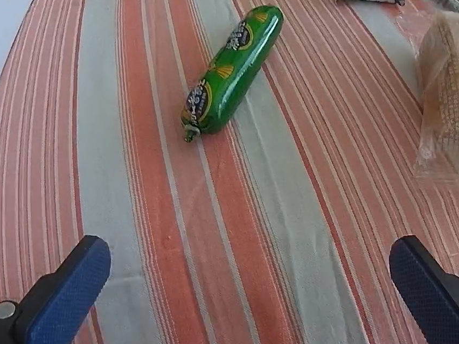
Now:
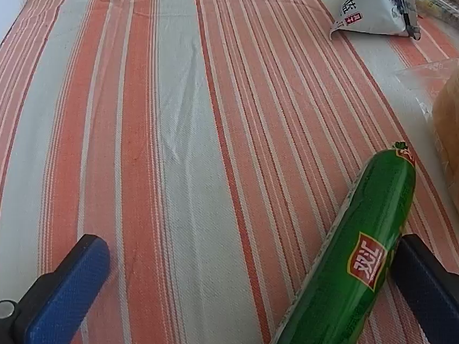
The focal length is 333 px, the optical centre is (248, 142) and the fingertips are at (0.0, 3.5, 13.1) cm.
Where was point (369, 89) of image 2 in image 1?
[369, 40]
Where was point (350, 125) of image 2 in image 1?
[358, 65]
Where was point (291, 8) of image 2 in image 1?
out of view
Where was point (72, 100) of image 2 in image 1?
[129, 53]
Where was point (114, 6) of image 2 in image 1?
out of view
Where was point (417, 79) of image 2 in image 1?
[404, 35]
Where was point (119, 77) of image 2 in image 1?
[170, 33]
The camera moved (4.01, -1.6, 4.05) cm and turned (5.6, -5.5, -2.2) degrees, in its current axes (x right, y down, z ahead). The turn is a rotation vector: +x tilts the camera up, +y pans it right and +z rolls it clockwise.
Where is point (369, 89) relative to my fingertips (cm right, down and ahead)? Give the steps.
In image 1: (369, 40)
Lens distortion: too large to triangulate
Estimated depth ≈ 15.6 cm
Right of the camera ≈ 6.0 cm
Down from the camera ≈ -2.6 cm
From the fingertips = (right, down, depth) - fingertips = (6.0, -2.6, 15.6) - (0.0, 3.5, 13.1) = (6.0, -6.1, 2.5) cm
Between the fingers? no
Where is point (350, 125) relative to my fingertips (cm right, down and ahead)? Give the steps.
In image 1: (358, 65)
Lens distortion: too large to triangulate
Estimated depth ≈ 14.2 cm
Right of the camera ≈ 4.5 cm
Down from the camera ≈ -0.7 cm
From the fingertips = (right, down, depth) - fingertips = (4.5, -0.7, 14.2) - (0.0, 3.5, 13.1) = (4.5, -4.2, 1.1) cm
Between the fingers? no
